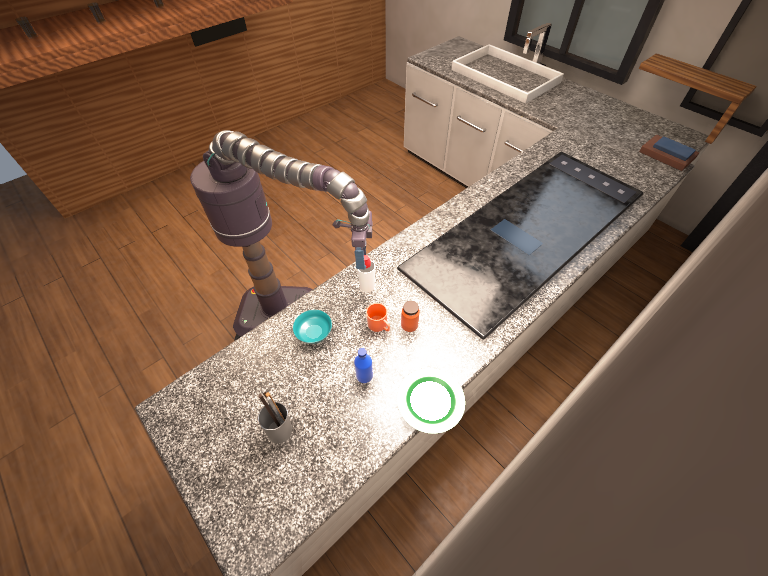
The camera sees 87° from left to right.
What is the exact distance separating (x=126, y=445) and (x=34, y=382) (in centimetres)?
84.0

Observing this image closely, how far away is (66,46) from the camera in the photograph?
242.5 cm

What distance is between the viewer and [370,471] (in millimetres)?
1395

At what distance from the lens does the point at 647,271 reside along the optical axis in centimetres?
309.7

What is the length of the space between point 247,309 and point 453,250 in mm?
1455

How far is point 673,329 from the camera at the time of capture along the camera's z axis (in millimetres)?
209

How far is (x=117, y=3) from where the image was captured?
2.86 meters

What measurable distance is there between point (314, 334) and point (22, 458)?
2.00 meters

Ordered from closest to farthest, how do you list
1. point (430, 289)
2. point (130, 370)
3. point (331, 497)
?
1. point (331, 497)
2. point (430, 289)
3. point (130, 370)

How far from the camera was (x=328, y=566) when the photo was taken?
1.97 m

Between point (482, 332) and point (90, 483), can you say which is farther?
point (90, 483)

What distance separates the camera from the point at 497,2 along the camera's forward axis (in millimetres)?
3475

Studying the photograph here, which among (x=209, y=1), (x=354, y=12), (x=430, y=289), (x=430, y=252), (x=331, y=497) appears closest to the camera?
(x=331, y=497)

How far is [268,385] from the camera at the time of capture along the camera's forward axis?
5.221 ft

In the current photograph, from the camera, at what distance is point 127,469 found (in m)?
2.25

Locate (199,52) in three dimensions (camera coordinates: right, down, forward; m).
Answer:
(-1.579, -2.016, 3.448)

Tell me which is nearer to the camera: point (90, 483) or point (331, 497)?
point (331, 497)

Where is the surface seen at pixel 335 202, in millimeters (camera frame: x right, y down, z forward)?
(-435, -766, 3611)

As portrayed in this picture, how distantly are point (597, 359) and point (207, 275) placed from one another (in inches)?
112.46

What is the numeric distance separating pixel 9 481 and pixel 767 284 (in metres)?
3.21

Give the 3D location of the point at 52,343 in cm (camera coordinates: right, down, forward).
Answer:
(-226.1, 37.9, 274.8)

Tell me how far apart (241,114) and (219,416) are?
3450mm

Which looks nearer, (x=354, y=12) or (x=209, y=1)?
(x=209, y=1)
